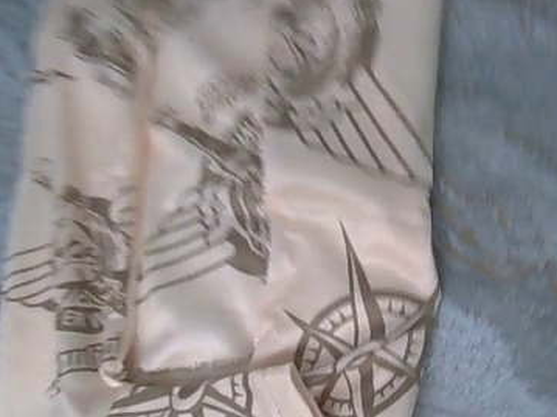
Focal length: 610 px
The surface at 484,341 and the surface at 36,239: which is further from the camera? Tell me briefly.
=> It would be the surface at 36,239.
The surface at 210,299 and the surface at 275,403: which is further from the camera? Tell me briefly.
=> It would be the surface at 210,299.
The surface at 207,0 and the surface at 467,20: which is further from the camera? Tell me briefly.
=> It would be the surface at 207,0.
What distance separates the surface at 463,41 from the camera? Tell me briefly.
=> Depth: 10.4 inches.
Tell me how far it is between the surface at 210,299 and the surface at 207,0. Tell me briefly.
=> The distance is about 6.3 inches.
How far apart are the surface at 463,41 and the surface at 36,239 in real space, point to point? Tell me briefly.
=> About 9.7 inches.
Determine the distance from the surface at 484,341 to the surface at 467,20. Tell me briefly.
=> Somewhere around 5.4 inches.
